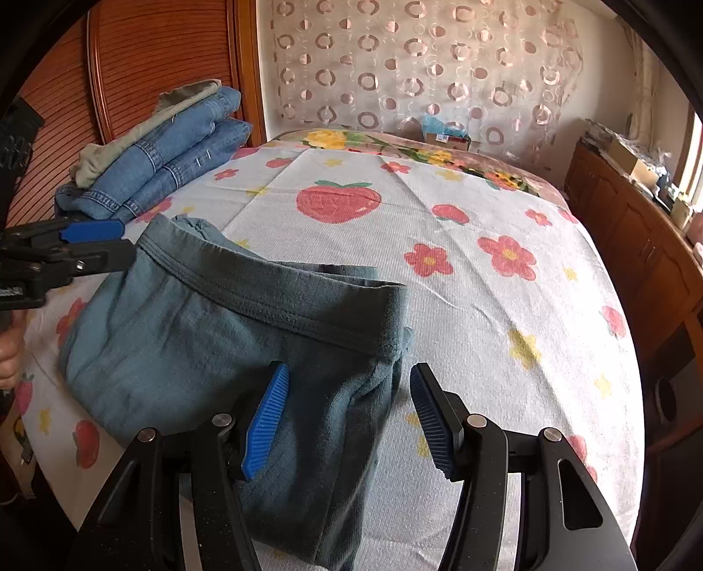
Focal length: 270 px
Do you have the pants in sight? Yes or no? yes
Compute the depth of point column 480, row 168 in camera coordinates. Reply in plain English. Point column 480, row 168 sits about 104.6 cm away.
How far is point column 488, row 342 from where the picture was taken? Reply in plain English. The depth is 14.8 cm.
